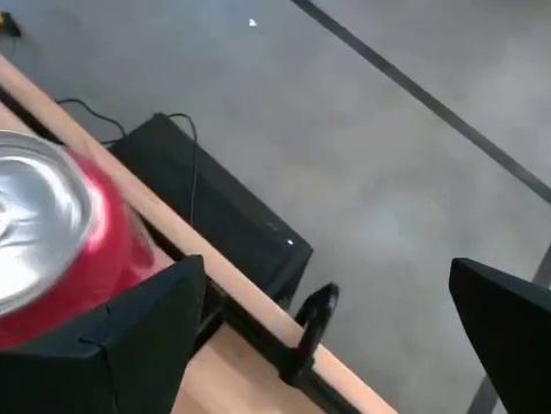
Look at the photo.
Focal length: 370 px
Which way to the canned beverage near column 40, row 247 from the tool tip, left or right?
left
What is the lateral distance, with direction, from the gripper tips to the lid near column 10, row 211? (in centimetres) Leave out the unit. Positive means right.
-8.9
